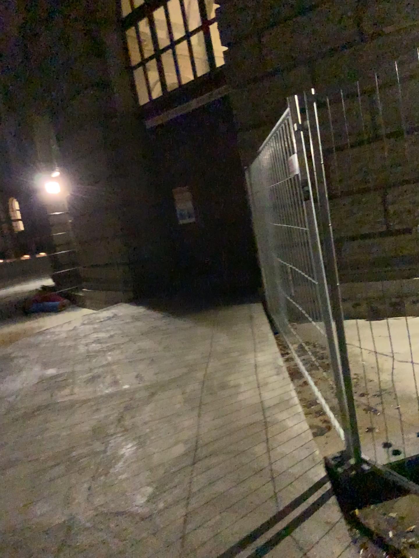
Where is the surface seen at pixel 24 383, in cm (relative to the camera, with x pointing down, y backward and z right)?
(108, -452, -179)

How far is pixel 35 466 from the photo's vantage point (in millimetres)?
2945

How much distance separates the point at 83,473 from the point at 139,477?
0.39 m

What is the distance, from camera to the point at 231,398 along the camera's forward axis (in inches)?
133

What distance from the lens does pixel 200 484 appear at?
2.45m

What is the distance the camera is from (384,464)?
7.21ft

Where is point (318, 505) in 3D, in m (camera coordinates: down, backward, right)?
(1.08, -2.16, 0.51)

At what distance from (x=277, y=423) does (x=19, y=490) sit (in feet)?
5.20

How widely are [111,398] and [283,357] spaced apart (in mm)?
1481

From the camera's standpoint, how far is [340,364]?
7.58ft

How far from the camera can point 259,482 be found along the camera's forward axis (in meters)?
2.39

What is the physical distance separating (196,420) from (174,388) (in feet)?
2.11

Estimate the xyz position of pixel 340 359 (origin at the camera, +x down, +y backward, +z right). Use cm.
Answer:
(43, -231, 65)

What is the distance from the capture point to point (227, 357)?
4262 mm

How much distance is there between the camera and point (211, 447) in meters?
2.79

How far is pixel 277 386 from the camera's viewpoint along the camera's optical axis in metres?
3.50
